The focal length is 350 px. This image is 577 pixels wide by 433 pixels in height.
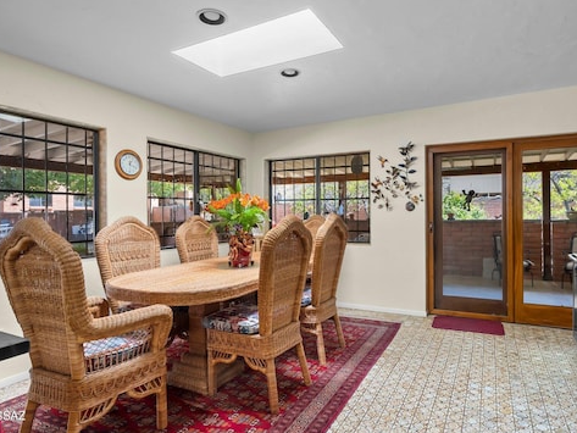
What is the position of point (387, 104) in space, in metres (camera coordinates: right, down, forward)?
(1.08, -1.22, 3.73)

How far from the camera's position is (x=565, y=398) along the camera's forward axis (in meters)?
2.04

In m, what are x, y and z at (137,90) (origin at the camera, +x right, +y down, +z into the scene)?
(-1.40, -1.18, 3.49)

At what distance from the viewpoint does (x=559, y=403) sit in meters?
2.00

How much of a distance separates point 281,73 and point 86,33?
4.49 ft

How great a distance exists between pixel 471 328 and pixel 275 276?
2473 millimetres

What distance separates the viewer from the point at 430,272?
3901 mm

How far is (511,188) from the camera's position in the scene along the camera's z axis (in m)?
3.47

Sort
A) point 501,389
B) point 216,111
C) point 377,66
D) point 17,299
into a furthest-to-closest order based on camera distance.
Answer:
point 216,111 > point 377,66 > point 501,389 > point 17,299

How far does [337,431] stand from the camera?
6.20 feet

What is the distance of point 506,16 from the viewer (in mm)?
1991

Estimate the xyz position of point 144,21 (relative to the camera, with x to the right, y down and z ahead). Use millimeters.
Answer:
(-865, -1192, 2256)

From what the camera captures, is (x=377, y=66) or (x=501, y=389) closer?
(x=501, y=389)

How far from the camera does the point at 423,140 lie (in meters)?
3.87

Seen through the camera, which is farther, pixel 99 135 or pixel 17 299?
pixel 99 135

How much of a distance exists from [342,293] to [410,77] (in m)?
2.66

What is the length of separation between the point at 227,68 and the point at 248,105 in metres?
0.83

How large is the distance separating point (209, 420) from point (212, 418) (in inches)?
0.8

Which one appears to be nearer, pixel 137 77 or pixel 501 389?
pixel 501 389

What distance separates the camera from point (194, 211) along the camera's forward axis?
4.49 m

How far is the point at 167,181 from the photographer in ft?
13.6

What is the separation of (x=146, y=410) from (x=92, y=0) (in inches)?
93.1

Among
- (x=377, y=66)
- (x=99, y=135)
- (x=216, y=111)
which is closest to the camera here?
(x=377, y=66)
